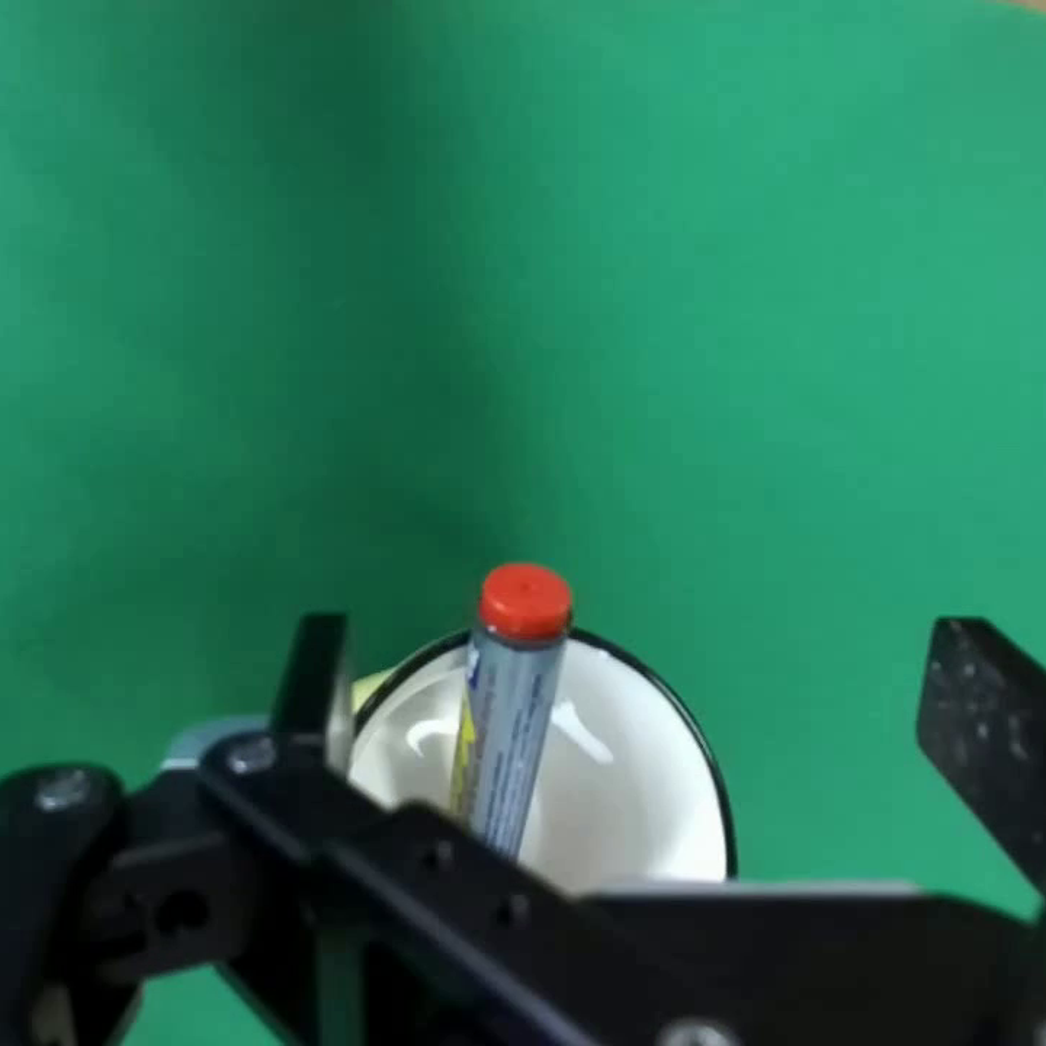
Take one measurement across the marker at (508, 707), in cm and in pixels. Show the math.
Real size ≈ 1.7 cm
Edge pixels: (463, 698), (550, 717)
Apparent size = √((550 − 463)² + (717 − 698)²) = 89 px
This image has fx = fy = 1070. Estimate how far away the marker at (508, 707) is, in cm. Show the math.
Distance = focal length × real size / apparent size = 1070 × 1.7 / 89 = 20.4 cm
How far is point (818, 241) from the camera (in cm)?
38.8
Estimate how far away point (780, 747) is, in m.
0.34
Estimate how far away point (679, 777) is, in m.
0.22
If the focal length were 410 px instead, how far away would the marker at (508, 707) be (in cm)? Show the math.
Distance = focal length × real size / apparent size = 410 × 1.7 / 89 = 7.8 cm
